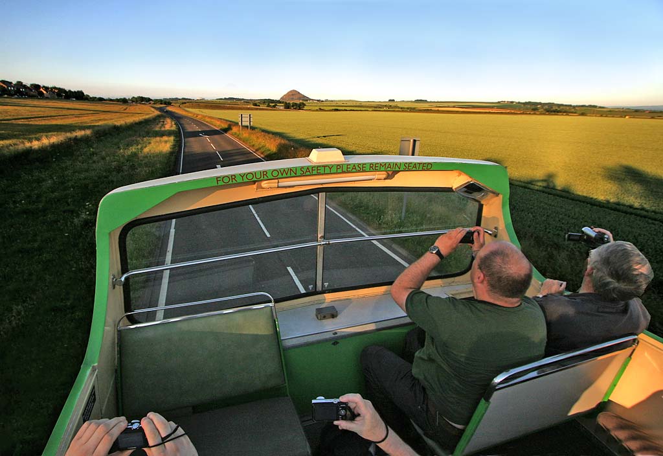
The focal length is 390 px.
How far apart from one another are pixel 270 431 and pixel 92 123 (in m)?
54.7

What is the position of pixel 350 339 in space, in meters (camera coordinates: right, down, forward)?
(0.14, 0.81, 2.80)

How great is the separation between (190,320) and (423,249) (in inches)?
100

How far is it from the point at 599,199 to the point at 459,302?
19.4 meters

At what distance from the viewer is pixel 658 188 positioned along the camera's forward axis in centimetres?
2067

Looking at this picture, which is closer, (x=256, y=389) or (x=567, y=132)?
(x=256, y=389)

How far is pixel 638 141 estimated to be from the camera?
3919cm

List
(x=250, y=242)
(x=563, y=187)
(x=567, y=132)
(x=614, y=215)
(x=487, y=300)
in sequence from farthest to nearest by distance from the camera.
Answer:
(x=567, y=132)
(x=563, y=187)
(x=614, y=215)
(x=250, y=242)
(x=487, y=300)

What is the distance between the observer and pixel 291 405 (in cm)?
239

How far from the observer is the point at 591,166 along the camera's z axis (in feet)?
87.5

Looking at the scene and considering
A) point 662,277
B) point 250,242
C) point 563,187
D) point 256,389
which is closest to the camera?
point 256,389

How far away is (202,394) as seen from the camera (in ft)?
7.70

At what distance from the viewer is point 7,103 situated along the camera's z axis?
230ft

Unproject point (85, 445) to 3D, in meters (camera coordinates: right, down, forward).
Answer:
(-0.98, 0.86, 1.53)

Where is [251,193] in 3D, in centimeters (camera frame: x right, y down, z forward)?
(-55, -24, 263)

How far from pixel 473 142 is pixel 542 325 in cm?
3780

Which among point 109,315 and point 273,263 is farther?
point 273,263

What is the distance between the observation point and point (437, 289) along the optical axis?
11.9 feet

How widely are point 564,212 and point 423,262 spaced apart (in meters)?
14.7

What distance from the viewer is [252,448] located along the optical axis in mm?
2043

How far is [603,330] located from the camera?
2.37 meters

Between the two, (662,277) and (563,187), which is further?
(563,187)

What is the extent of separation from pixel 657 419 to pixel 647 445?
169 millimetres
